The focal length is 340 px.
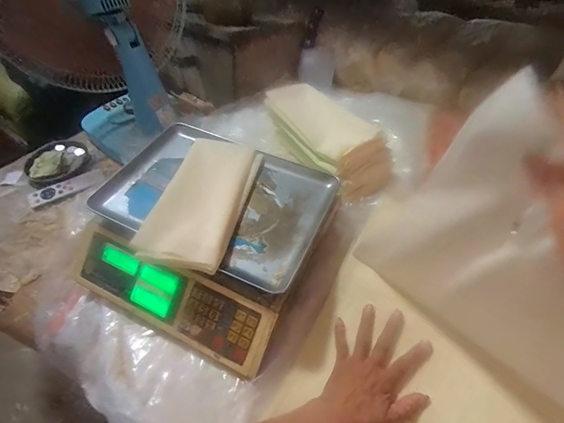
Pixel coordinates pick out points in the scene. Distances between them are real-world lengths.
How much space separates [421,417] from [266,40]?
846 mm

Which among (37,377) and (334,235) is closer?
(334,235)

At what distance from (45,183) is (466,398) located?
0.842 metres

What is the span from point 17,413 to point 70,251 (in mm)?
630

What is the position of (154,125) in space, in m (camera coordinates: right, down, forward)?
(-0.275, -0.186, 0.733)

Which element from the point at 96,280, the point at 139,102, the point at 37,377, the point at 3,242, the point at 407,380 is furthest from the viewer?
the point at 37,377

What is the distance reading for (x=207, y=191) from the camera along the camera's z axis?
20.31 inches

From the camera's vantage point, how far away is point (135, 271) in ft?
1.640

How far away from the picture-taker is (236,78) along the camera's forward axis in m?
0.862

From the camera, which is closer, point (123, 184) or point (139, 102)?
point (123, 184)

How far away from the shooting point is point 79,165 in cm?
76.6

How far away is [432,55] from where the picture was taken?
0.818 meters

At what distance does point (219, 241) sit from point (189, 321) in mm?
121

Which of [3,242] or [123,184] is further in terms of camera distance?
[3,242]

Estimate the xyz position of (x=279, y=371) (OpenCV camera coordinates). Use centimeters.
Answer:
(-0.3, 22.3, 47.1)

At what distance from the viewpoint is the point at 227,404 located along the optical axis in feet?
1.466

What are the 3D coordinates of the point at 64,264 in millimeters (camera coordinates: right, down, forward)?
(-360, 88, 561)

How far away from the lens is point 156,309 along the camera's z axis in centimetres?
49.4

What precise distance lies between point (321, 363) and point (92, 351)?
1.098 ft

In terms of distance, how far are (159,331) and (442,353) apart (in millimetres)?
387

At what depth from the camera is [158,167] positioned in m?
0.577

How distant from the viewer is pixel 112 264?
0.517 metres

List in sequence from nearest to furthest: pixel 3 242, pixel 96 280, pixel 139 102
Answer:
pixel 96 280, pixel 3 242, pixel 139 102
